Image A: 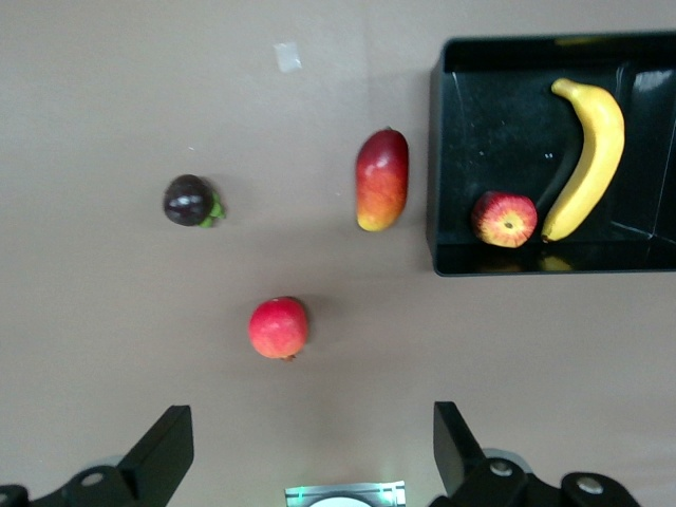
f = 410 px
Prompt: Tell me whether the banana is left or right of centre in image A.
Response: right

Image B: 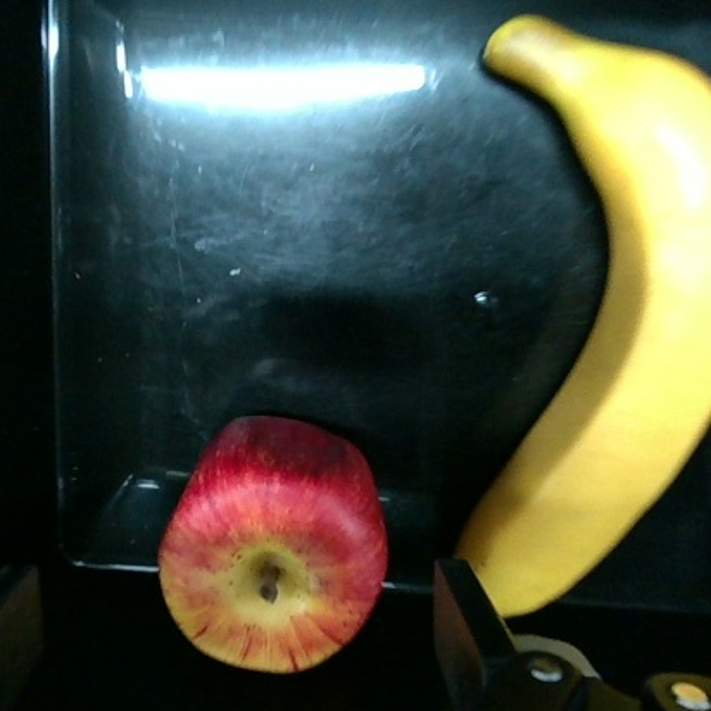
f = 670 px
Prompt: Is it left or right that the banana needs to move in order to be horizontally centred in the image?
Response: left

